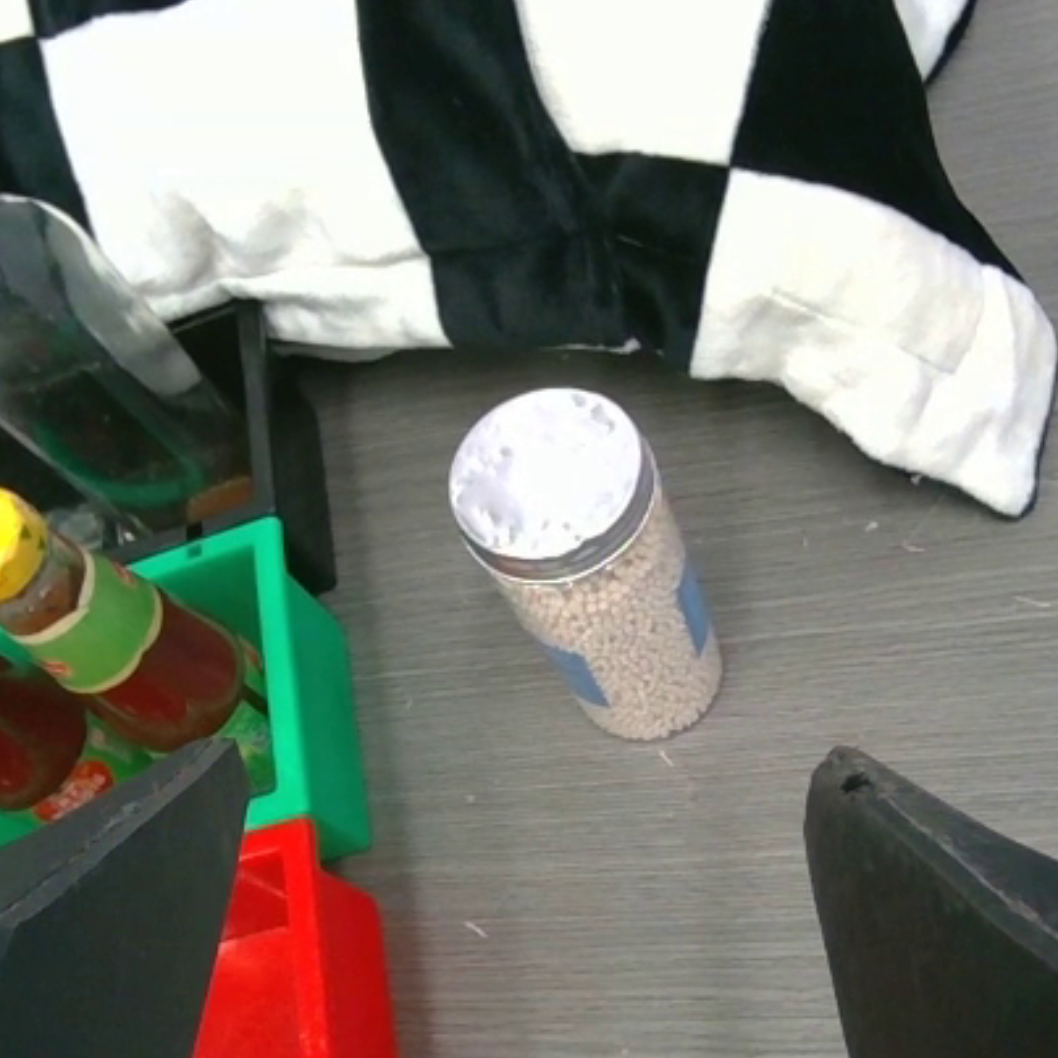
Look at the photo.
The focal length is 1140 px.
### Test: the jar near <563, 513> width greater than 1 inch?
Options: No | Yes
Yes

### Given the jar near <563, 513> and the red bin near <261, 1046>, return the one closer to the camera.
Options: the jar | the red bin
the jar

